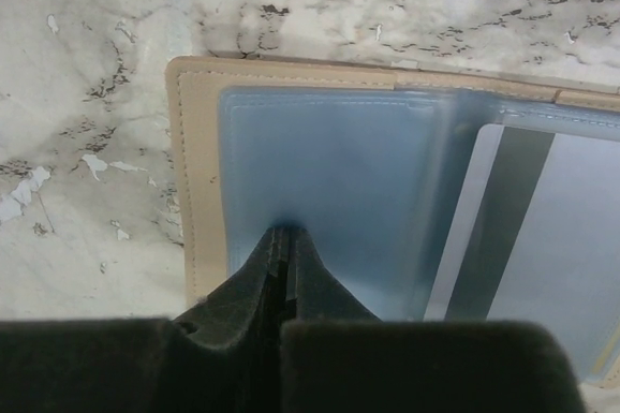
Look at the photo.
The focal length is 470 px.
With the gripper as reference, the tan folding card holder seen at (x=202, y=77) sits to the left.
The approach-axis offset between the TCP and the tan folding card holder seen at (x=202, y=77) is 2.6 centimetres.
